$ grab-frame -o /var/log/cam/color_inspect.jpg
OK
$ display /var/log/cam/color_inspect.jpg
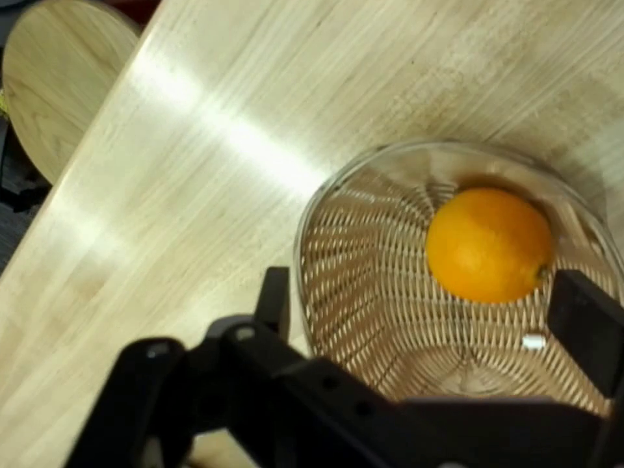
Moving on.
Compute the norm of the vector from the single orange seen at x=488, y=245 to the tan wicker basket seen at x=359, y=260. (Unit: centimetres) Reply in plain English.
Going straight from the single orange seen at x=488, y=245 to the tan wicker basket seen at x=359, y=260 covers 8.6 centimeters.
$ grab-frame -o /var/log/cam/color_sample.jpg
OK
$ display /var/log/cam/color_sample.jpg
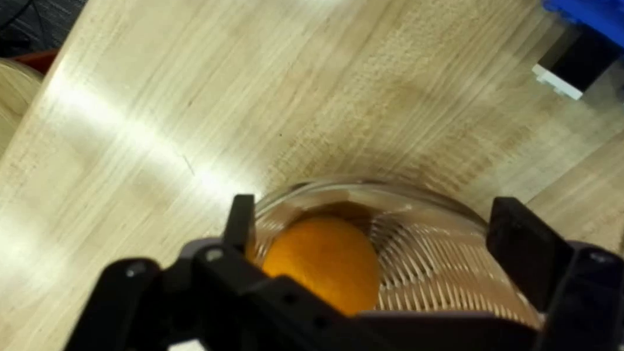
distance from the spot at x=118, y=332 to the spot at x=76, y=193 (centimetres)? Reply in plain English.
The real-world distance between the spot at x=118, y=332 and the spot at x=76, y=193 is approximately 21.0 centimeters.
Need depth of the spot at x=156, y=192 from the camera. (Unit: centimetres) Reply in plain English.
The range from the camera to the spot at x=156, y=192 is 25.3 centimeters.
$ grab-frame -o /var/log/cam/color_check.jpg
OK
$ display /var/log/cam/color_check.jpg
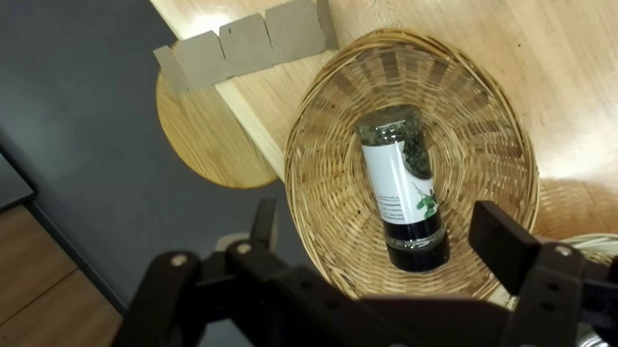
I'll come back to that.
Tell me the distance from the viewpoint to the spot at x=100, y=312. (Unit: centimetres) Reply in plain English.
The scene depth at the spot at x=100, y=312 is 192.7 centimeters.
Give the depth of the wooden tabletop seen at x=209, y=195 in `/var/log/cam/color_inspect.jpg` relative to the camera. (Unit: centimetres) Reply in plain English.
From the lens, the wooden tabletop seen at x=209, y=195 in `/var/log/cam/color_inspect.jpg` is about 32.2 centimeters away.
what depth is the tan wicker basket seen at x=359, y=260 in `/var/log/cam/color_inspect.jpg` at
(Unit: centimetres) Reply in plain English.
The tan wicker basket seen at x=359, y=260 in `/var/log/cam/color_inspect.jpg` sits 27.2 centimeters from the camera.
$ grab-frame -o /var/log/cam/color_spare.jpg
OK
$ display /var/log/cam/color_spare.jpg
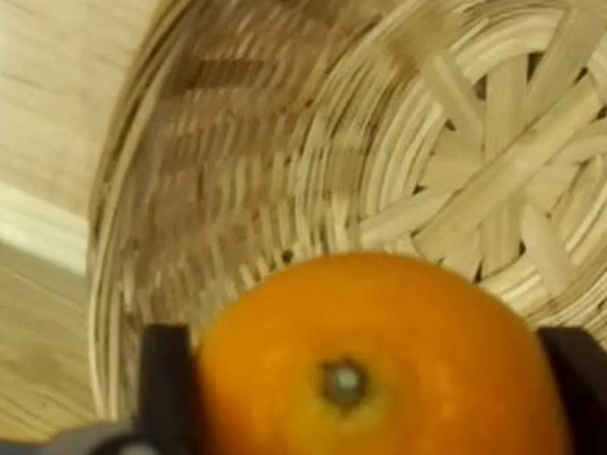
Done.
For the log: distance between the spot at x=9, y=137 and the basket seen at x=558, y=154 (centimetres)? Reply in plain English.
The actual distance between the spot at x=9, y=137 and the basket seen at x=558, y=154 is close to 14.1 centimeters.
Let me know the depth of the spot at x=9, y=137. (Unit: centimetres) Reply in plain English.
From where the picture was taken, the spot at x=9, y=137 is about 29.0 centimeters away.
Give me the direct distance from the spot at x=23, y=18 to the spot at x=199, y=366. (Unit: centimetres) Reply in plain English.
The real-world distance between the spot at x=23, y=18 and the spot at x=199, y=366 is approximately 15.7 centimeters.
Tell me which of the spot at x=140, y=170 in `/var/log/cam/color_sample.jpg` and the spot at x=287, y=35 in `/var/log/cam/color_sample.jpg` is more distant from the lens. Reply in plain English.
Depth comparison of the spot at x=140, y=170 in `/var/log/cam/color_sample.jpg` and the spot at x=287, y=35 in `/var/log/cam/color_sample.jpg`: the farther is the spot at x=140, y=170 in `/var/log/cam/color_sample.jpg`.
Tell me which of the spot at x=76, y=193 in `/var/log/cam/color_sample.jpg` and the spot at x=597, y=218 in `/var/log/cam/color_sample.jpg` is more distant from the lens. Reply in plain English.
Of the spot at x=76, y=193 in `/var/log/cam/color_sample.jpg` and the spot at x=597, y=218 in `/var/log/cam/color_sample.jpg`, the more distant from the viewpoint is the spot at x=76, y=193 in `/var/log/cam/color_sample.jpg`.
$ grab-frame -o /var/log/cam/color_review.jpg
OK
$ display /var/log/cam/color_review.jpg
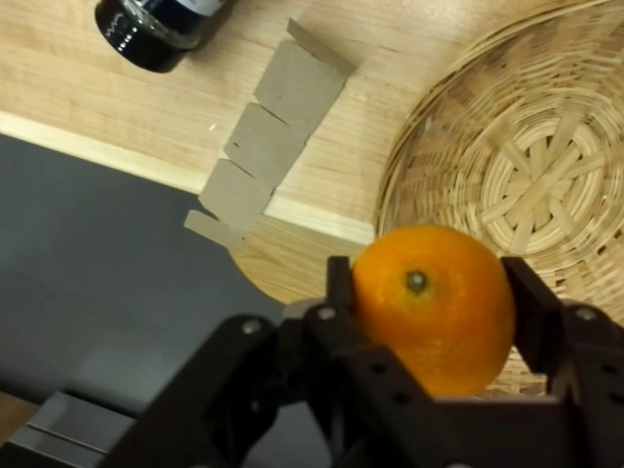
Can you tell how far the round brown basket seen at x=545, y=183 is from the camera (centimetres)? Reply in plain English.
Measured from the camera, the round brown basket seen at x=545, y=183 is 27.1 centimeters away.
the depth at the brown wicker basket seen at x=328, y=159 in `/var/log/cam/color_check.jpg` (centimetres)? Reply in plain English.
Measured from the camera, the brown wicker basket seen at x=328, y=159 in `/var/log/cam/color_check.jpg` is 30.6 centimeters away.
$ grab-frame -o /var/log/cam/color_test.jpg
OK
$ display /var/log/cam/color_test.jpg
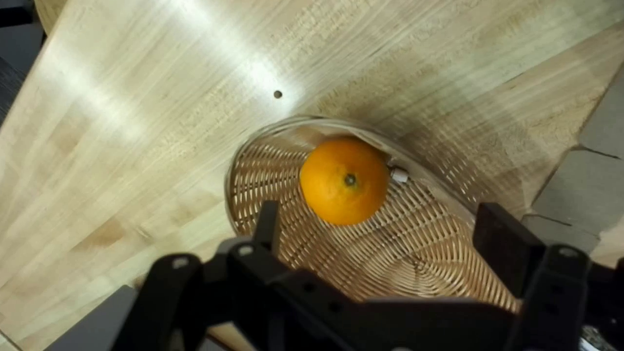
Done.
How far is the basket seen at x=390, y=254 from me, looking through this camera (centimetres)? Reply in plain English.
The basket seen at x=390, y=254 has a depth from the camera of 27.9 centimeters.
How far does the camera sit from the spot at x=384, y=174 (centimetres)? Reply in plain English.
The camera sees the spot at x=384, y=174 at a depth of 22.2 centimeters.
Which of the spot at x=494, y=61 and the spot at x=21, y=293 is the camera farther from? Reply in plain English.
Between the spot at x=494, y=61 and the spot at x=21, y=293, the one lying at greater depth is the spot at x=21, y=293.
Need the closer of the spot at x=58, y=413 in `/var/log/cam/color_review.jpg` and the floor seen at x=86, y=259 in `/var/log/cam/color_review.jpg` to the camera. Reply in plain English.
Out of the spot at x=58, y=413 in `/var/log/cam/color_review.jpg` and the floor seen at x=86, y=259 in `/var/log/cam/color_review.jpg`, closest to the camera is the floor seen at x=86, y=259 in `/var/log/cam/color_review.jpg`.
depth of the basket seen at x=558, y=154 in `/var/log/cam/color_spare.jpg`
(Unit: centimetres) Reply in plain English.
Looking through the camera, the basket seen at x=558, y=154 in `/var/log/cam/color_spare.jpg` is about 27.3 centimeters away.
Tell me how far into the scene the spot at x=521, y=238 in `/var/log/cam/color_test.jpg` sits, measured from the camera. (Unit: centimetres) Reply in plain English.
The distance from the camera to the spot at x=521, y=238 in `/var/log/cam/color_test.jpg` comes out to 12.6 centimeters.
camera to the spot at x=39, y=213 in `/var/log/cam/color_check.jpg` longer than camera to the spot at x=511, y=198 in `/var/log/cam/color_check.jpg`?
Yes
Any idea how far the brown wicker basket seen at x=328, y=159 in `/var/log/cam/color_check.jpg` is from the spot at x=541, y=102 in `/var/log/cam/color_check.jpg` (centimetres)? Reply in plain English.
The actual distance between the brown wicker basket seen at x=328, y=159 in `/var/log/cam/color_check.jpg` and the spot at x=541, y=102 in `/var/log/cam/color_check.jpg` is close to 16.7 centimeters.
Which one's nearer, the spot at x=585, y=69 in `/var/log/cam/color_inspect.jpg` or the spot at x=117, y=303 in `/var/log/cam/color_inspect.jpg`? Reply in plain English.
From the camera's viewpoint, the closer of the spot at x=585, y=69 in `/var/log/cam/color_inspect.jpg` and the spot at x=117, y=303 in `/var/log/cam/color_inspect.jpg` is the spot at x=585, y=69 in `/var/log/cam/color_inspect.jpg`.
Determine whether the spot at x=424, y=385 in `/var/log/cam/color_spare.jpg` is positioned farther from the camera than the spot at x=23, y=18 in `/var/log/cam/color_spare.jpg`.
No
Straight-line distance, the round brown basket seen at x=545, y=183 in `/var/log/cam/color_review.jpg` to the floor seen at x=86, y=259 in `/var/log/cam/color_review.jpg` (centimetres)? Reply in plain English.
The round brown basket seen at x=545, y=183 in `/var/log/cam/color_review.jpg` and the floor seen at x=86, y=259 in `/var/log/cam/color_review.jpg` sit about 185.5 centimeters from each other.
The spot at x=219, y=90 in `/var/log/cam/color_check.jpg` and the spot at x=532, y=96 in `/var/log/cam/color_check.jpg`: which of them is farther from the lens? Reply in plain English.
As for the spot at x=219, y=90 in `/var/log/cam/color_check.jpg` and the spot at x=532, y=96 in `/var/log/cam/color_check.jpg`, the farther away is the spot at x=219, y=90 in `/var/log/cam/color_check.jpg`.
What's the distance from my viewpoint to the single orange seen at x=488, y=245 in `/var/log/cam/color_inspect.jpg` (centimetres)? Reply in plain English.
The distance between the lens and the single orange seen at x=488, y=245 in `/var/log/cam/color_inspect.jpg` is 20.2 centimeters.
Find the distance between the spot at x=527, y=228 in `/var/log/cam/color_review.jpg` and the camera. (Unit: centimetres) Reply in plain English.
The distance from the camera to the spot at x=527, y=228 in `/var/log/cam/color_review.jpg` comes out to 28.3 centimeters.
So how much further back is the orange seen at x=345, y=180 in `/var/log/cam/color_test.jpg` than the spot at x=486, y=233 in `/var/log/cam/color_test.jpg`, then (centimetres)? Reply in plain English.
Compared with the spot at x=486, y=233 in `/var/log/cam/color_test.jpg`, the orange seen at x=345, y=180 in `/var/log/cam/color_test.jpg` is farther from the lens by 5.9 centimeters.
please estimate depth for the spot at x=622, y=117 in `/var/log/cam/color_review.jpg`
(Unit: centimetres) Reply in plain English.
The spot at x=622, y=117 in `/var/log/cam/color_review.jpg` appears at a camera distance of 24.5 centimeters.
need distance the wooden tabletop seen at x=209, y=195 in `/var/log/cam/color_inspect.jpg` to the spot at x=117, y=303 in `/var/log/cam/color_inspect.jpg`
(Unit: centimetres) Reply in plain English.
From the wooden tabletop seen at x=209, y=195 in `/var/log/cam/color_inspect.jpg` to the spot at x=117, y=303 in `/var/log/cam/color_inspect.jpg` it is 15.2 centimeters.
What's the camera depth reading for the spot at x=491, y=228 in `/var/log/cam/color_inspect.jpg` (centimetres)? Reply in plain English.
The range from the camera to the spot at x=491, y=228 in `/var/log/cam/color_inspect.jpg` is 20.3 centimeters.
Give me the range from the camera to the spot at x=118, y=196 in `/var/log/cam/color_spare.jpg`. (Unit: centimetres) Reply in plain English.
Measured from the camera, the spot at x=118, y=196 in `/var/log/cam/color_spare.jpg` is 23.1 centimeters away.
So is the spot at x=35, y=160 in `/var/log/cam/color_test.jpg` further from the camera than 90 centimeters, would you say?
No
